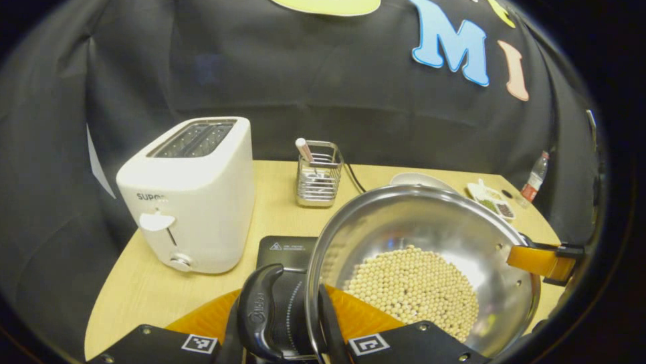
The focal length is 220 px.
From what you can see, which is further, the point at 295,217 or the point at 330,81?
the point at 330,81

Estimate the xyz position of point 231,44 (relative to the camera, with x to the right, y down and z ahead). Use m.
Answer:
(-0.201, -0.380, 0.377)

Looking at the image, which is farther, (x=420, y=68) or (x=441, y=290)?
(x=420, y=68)

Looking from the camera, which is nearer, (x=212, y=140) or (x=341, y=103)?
(x=212, y=140)

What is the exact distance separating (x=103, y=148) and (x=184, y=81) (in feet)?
1.198

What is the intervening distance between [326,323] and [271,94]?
1.737 feet

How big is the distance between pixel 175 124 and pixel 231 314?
1.898 feet

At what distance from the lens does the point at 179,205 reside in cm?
16.3

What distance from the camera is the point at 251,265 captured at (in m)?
0.277

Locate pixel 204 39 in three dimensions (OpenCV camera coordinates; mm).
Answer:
(-264, -400, 348)

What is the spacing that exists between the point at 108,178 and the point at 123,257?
482 millimetres

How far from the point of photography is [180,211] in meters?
0.167

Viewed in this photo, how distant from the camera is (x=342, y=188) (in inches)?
19.64

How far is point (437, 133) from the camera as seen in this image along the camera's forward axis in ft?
2.047

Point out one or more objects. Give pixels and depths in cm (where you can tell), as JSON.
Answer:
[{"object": "steel pot", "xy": [460, 232], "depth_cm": 24.1}, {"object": "wire holder", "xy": [319, 175]}, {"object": "black induction cooktop", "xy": [286, 247], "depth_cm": 25.3}, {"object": "white toaster", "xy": [192, 199], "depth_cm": 16.6}]

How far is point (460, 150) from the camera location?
676 millimetres

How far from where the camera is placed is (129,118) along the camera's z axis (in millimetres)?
385

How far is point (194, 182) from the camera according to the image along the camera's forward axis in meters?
0.162
